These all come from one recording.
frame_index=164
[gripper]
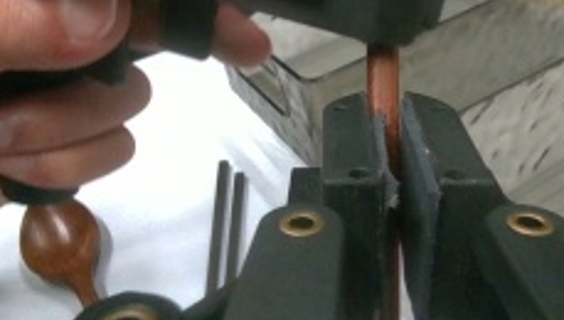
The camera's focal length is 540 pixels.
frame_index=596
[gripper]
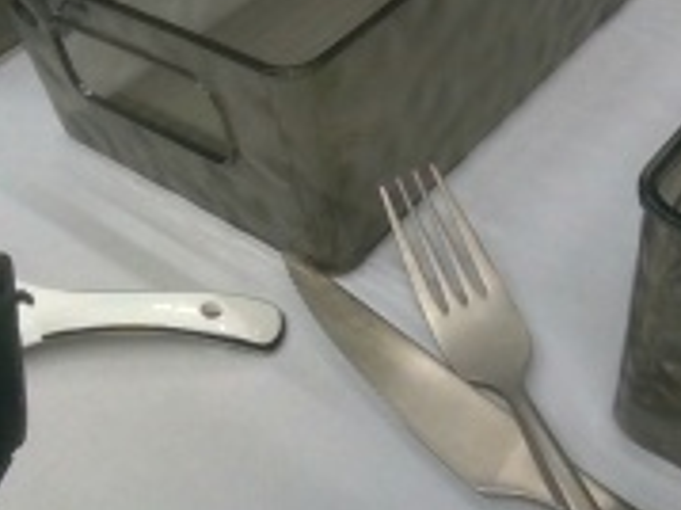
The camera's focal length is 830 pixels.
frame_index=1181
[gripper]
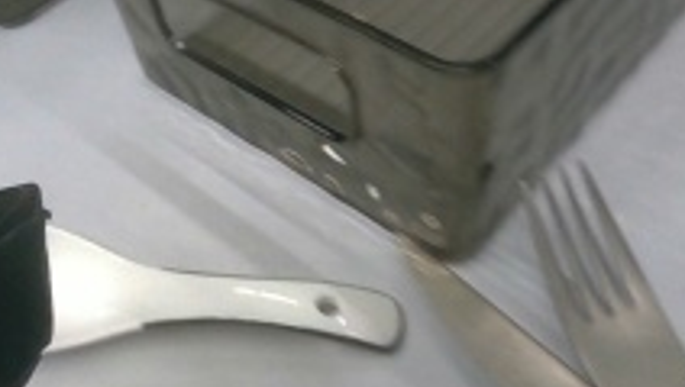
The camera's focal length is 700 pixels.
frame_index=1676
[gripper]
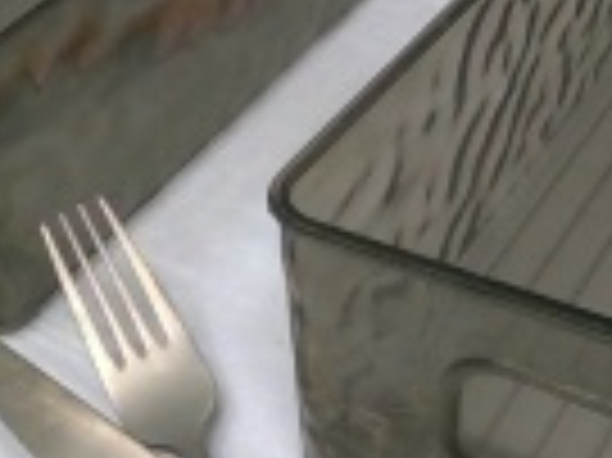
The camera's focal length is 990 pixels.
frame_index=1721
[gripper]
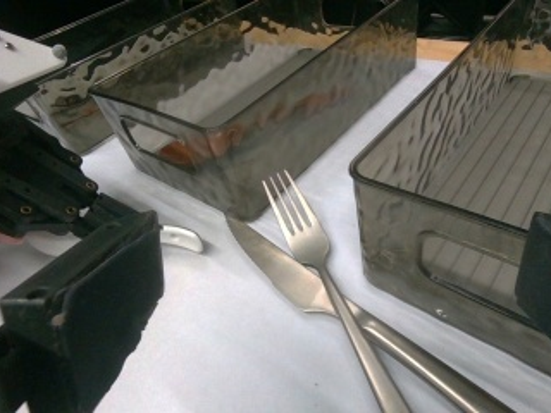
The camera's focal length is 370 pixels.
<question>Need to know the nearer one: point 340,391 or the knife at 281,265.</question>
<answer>Point 340,391 is nearer the lens.</answer>
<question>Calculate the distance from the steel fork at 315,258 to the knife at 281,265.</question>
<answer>2.1 centimetres or so.</answer>
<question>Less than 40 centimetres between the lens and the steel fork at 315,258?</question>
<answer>Yes</answer>
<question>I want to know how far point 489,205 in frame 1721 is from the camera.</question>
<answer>It's 22.0 centimetres away.</answer>
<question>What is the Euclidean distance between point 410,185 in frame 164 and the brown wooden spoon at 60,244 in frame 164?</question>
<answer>27.2 centimetres</answer>
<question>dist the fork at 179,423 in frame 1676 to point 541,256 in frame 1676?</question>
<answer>Straight line: 10.1 centimetres.</answer>
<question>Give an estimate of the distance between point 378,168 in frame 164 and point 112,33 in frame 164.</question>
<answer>I get 8.2 centimetres.</answer>
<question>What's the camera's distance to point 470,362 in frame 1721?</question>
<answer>Close to 16.1 centimetres.</answer>
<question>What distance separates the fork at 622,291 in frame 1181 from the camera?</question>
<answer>18.6 centimetres.</answer>
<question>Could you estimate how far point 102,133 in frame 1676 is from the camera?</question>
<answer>Somewhere near 25.2 centimetres.</answer>
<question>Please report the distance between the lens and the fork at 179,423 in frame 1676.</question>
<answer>Roughly 21.7 centimetres from the viewpoint.</answer>
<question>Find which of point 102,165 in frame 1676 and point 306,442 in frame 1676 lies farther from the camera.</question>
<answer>I think point 102,165 in frame 1676.</answer>
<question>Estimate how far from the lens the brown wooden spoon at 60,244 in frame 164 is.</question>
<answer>That's 31.5 centimetres.</answer>
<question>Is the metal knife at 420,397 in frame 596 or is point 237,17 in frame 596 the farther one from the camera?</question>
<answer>Farther: point 237,17 in frame 596</answer>
